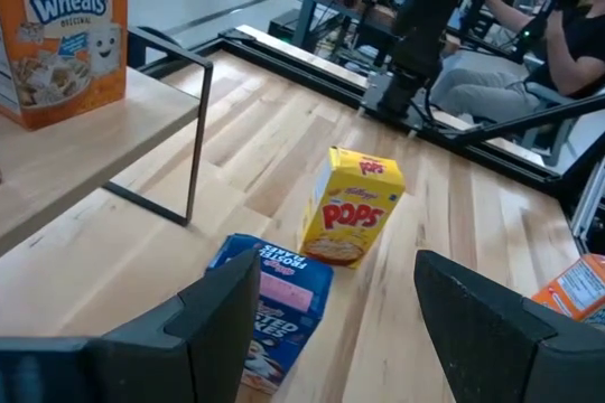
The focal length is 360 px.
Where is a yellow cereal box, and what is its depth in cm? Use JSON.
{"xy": [360, 179], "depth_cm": 32.8}
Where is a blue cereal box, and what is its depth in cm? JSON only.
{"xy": [296, 280], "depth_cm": 21.5}
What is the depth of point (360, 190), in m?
0.336
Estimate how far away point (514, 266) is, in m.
0.501
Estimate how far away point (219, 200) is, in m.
0.422
